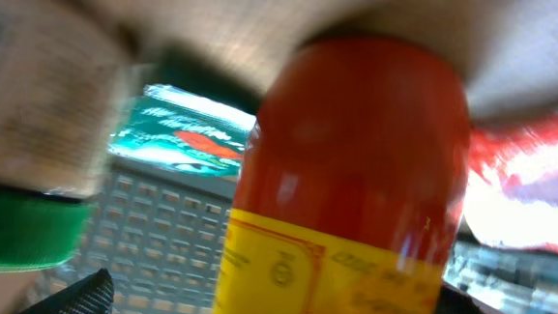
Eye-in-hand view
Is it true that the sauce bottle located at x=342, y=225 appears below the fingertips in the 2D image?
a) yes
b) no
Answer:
b) no
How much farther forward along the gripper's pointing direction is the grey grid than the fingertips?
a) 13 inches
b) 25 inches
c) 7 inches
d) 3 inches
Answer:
a) 13 inches
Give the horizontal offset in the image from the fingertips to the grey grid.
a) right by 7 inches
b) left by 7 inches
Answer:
b) left by 7 inches
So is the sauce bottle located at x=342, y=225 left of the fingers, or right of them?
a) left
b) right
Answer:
b) right
